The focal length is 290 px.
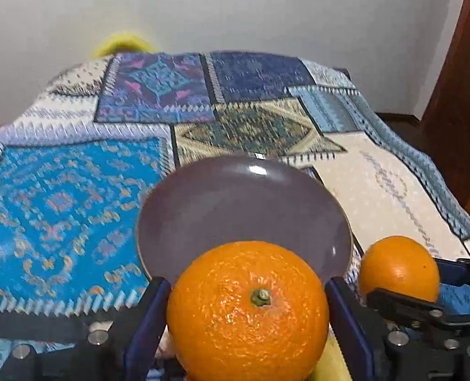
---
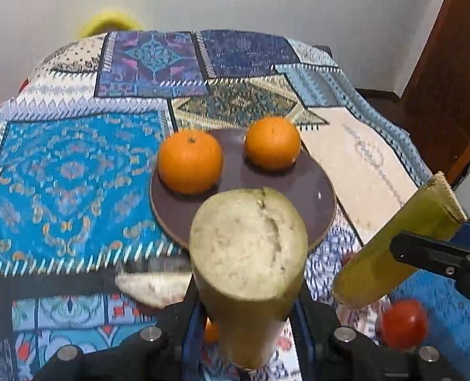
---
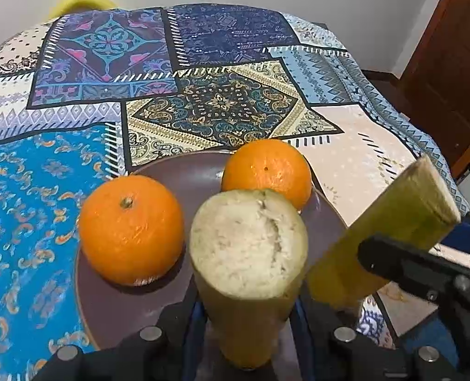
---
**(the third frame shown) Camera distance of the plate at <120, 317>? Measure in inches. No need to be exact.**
roughly 6 inches

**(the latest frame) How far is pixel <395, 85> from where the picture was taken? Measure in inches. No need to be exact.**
roughly 75 inches

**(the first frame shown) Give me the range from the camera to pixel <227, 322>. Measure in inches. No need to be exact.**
roughly 3 inches

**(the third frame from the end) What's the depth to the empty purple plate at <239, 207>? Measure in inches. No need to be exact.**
roughly 11 inches

